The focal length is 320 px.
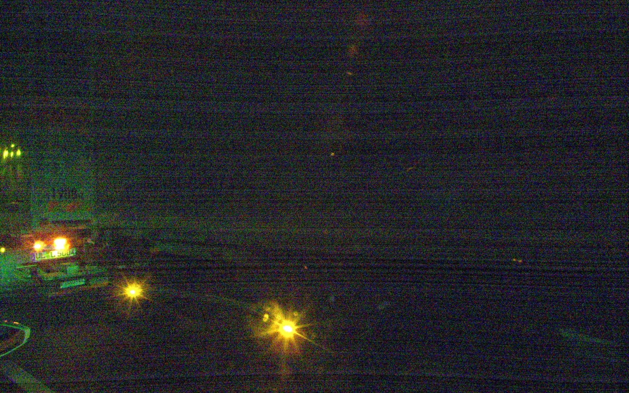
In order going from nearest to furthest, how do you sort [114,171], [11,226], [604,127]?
[604,127] < [114,171] < [11,226]

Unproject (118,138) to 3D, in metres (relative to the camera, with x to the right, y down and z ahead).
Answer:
(-1.82, -0.57, 2.98)

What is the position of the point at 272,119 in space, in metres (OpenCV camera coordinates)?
(-0.27, -0.51, 2.06)

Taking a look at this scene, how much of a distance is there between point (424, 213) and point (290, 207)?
830 millimetres

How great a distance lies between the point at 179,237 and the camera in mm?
2605

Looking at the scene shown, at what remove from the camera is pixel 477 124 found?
1381 millimetres

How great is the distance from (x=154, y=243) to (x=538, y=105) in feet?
9.24

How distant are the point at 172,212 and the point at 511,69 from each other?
7.84 ft

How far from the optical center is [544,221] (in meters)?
1.24

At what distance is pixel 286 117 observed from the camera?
199 centimetres

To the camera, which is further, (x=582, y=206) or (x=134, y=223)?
(x=134, y=223)

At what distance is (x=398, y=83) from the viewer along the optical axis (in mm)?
1489

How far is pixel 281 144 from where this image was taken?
2.03 meters

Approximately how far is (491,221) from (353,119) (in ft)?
2.62

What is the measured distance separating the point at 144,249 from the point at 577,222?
500 centimetres

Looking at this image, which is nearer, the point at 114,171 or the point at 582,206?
the point at 582,206

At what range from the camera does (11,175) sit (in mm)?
4396

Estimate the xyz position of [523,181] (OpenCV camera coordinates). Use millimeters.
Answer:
(819, -80, 1263)

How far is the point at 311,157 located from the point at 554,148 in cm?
113

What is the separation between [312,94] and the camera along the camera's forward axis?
1796 mm

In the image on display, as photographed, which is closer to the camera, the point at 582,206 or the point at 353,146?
the point at 582,206

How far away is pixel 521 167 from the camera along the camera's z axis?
1285 millimetres

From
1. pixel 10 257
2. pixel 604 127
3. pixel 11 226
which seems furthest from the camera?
pixel 10 257
